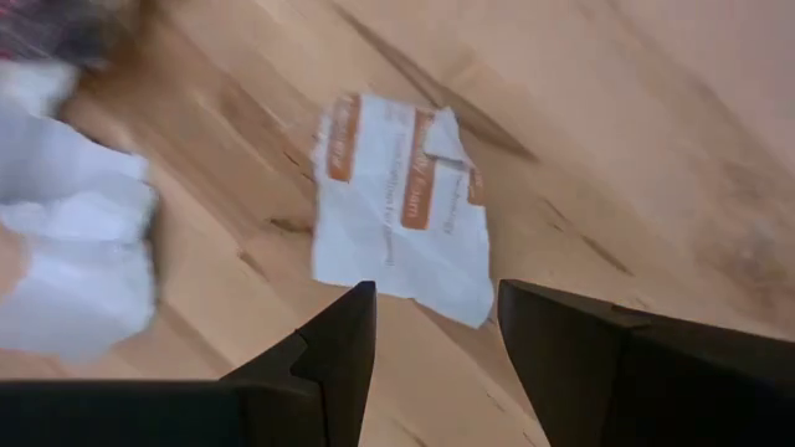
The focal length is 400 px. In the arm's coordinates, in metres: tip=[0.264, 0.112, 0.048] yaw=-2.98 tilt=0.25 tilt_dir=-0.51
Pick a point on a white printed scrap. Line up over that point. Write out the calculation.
White printed scrap: at (398, 205)
Spot straight below the gripper: (450, 250)
Error right in the picture ≈ -0.019 m
Error up in the picture ≈ 0.017 m
Picture right, in the arm's axes = (cos(yaw), sin(yaw)) = (cos(-2.98), sin(-2.98)) = (-0.987, -0.161)
Picture up, in the arm's axes = (-sin(yaw), cos(yaw)) = (0.161, -0.987)
Move = error right × picture right + error up × picture up = -0.019 × (-0.987, -0.161) + 0.017 × (0.161, -0.987) = (0.021, -0.014) m
Goal = tip + move = (0.264, 0.112) + (0.021, -0.014) = (0.285, 0.098) m
Distance to move = √(0.021² + (-0.014)²) = 0.025 m
Already lined up (within 0.02 m)? 0.025 ≥ 0.02, so no
